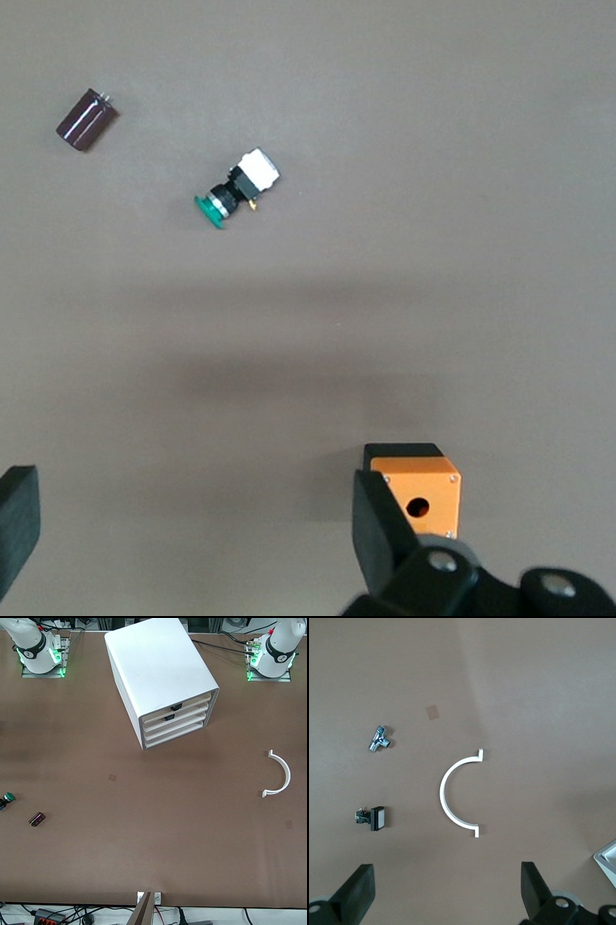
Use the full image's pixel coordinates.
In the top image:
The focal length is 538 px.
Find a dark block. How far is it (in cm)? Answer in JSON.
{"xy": [86, 118], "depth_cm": 48.4}
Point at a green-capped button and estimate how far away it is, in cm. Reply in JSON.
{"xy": [235, 190], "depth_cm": 49.3}
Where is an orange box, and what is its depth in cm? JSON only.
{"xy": [415, 493], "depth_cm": 50.0}
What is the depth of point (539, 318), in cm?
53.5
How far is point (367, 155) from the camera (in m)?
0.51
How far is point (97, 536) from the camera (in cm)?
58.0
